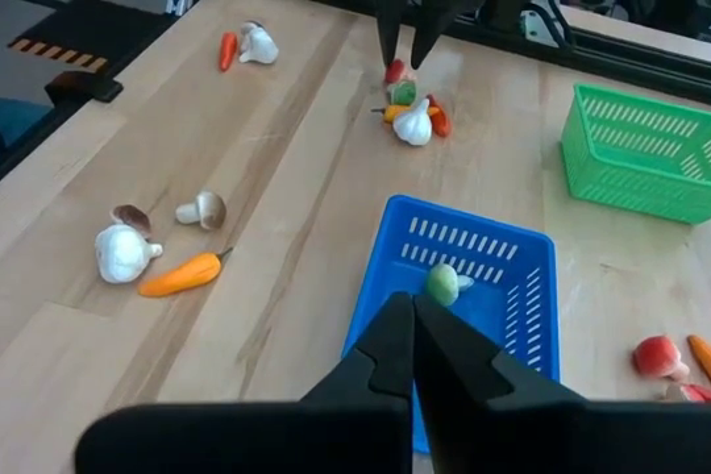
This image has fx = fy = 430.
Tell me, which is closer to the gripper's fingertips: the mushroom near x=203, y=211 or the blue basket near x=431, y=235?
The blue basket.

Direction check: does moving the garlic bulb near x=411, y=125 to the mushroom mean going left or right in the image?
Left.

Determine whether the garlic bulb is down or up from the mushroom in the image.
Up.

